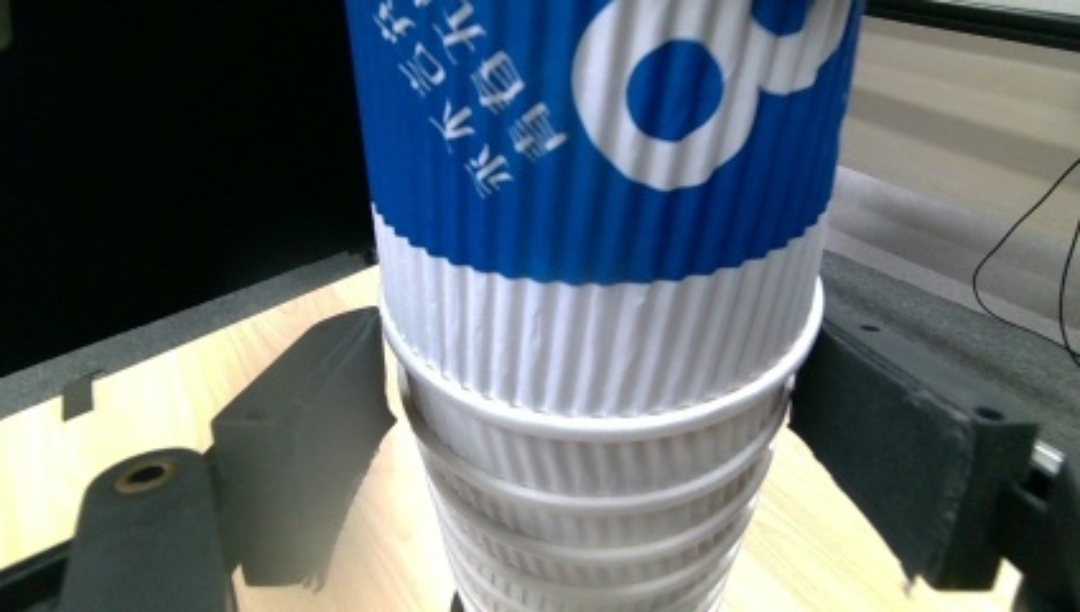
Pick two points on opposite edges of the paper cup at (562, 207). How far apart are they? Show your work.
True size ≈ 5.0 cm
Opposite edges: (375, 207), (824, 207)
Size in the image = 824 - 375 = 449 px
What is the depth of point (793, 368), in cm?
7.0
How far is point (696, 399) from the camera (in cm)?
6.4
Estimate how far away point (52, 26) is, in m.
0.735
